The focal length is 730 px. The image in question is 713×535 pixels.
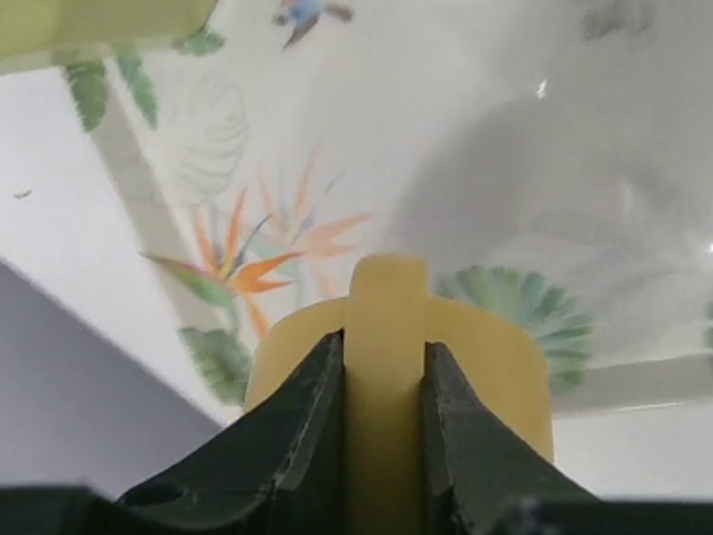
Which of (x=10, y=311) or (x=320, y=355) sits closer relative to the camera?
(x=320, y=355)

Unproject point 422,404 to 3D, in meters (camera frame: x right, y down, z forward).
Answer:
(0.010, 0.021, 0.111)

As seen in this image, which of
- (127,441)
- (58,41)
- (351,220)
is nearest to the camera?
(58,41)

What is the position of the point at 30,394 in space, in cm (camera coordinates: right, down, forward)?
(-17.0, 6.7, 39.3)

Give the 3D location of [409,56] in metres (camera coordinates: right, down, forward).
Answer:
(0.019, -0.075, 0.259)

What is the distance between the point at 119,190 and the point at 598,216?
0.199 metres

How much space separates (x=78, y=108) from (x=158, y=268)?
7.5 centimetres

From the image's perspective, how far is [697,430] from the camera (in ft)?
0.921

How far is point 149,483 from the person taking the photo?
8.0 centimetres

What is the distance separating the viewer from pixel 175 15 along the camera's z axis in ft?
0.866

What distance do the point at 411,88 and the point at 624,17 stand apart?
77mm

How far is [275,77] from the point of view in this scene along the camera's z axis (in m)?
0.283

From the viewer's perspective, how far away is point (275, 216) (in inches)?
12.21

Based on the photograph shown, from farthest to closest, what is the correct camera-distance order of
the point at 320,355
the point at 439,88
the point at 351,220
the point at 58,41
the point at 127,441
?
the point at 127,441, the point at 351,220, the point at 439,88, the point at 58,41, the point at 320,355

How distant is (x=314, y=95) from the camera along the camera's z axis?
28.0cm

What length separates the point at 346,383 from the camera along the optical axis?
12.1cm

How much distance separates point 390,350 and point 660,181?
0.532 ft

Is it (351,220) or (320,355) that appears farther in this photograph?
(351,220)

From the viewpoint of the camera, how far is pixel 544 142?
0.253 metres

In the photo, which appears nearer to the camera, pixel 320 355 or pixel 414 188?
pixel 320 355

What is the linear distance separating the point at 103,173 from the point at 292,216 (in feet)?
0.274

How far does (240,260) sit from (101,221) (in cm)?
7.3

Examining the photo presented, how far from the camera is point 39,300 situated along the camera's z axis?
15.58 inches
